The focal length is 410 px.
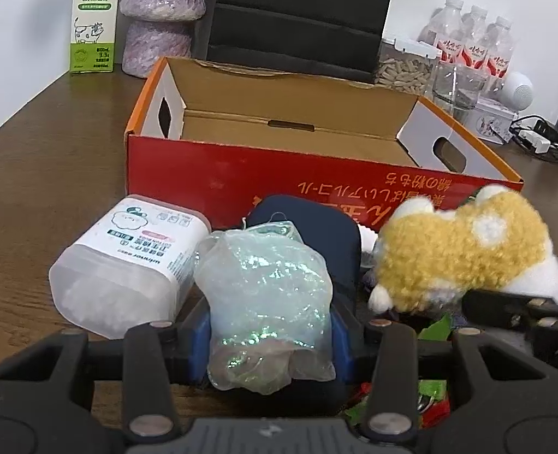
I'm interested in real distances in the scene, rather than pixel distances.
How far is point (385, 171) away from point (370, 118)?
243mm

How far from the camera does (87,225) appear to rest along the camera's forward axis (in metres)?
0.273

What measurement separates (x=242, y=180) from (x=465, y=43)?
603 millimetres

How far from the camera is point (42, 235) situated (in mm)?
253

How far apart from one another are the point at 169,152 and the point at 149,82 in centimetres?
11.9

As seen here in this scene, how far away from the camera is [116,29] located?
558 millimetres

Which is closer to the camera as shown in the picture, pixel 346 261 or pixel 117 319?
pixel 117 319

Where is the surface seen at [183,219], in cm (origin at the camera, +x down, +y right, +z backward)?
(-0.4, -5.5, -23.1)

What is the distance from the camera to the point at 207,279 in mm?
136

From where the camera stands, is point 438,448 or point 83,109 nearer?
point 438,448

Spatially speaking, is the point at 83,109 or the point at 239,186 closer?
the point at 239,186

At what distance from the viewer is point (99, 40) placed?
1.752 ft

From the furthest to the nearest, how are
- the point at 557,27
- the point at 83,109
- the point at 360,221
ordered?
the point at 557,27 > the point at 83,109 > the point at 360,221

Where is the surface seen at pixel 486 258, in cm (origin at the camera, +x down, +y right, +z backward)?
(1.7, 10.5, -18.8)

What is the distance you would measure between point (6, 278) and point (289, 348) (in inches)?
7.71

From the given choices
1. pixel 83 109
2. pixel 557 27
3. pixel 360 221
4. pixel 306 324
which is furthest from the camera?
pixel 557 27

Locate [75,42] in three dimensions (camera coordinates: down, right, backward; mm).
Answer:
(-279, -312, -523)

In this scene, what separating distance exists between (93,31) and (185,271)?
0.503 metres

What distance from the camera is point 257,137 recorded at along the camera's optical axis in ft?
1.472

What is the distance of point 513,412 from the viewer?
58 mm

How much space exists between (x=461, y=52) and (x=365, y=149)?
356mm

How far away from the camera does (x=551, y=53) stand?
0.691m

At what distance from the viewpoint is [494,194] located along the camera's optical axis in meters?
0.204
